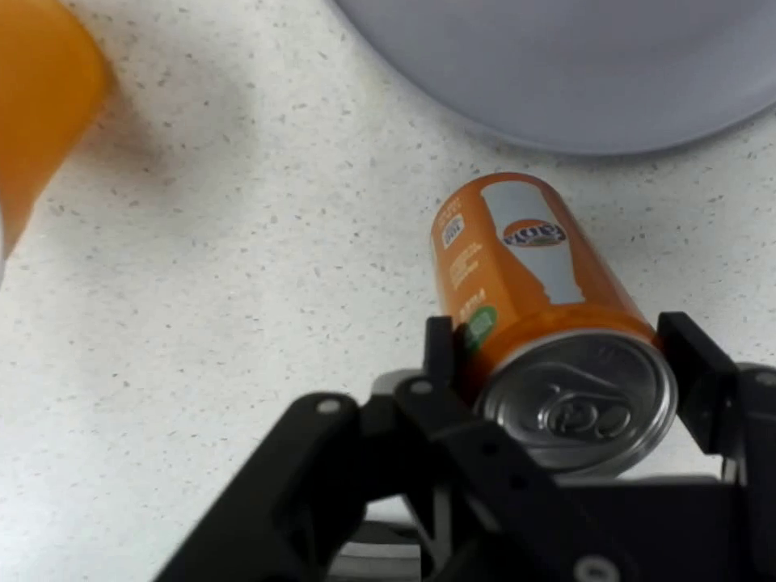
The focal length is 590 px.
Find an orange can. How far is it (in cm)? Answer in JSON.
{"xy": [567, 377], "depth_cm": 14.7}
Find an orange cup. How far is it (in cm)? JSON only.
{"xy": [18, 71], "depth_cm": 14.9}
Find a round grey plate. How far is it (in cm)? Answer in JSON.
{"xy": [603, 78], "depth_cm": 24.0}
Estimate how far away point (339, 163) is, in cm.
24.6
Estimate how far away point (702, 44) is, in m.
0.239
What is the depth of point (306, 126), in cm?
23.6
